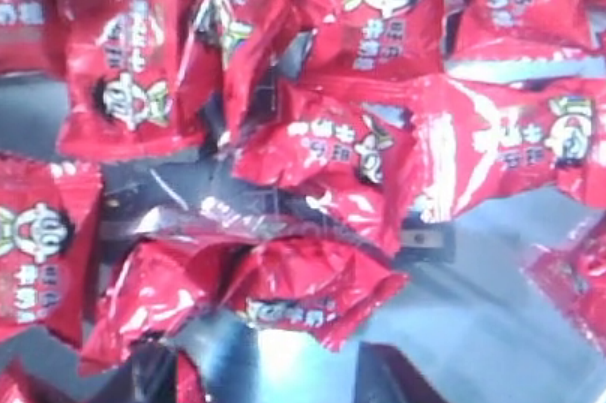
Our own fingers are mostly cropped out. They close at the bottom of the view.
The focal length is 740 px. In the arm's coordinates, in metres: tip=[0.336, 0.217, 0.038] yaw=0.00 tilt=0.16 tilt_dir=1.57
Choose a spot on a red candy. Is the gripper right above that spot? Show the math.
Red candy: pixel (320, 286)
Going straight down, the gripper lands at: (266, 315)
Offset right in the image ≈ 0.011 m
Offset up in the image ≈ 0.007 m
Image right, in the arm's axes = (cos(yaw), sin(yaw)) = (cos(0.00), sin(0.00)) = (1.000, 0.000)
Image up, in the arm's axes = (-sin(yaw), cos(yaw)) = (0.000, 1.000)
Move = offset right × image right + offset up × image up = 0.011 × (1.000, 0.000) + 0.007 × (0.000, 1.000) = (0.011, 0.007) m
Target = tip + move = (0.336, 0.217) + (0.011, 0.007) = (0.347, 0.224) m
Distance to move = √(0.011² + 0.007²) = 0.013 m
Lined up (within 0.02 m)? 0.013 < 0.02, so yes
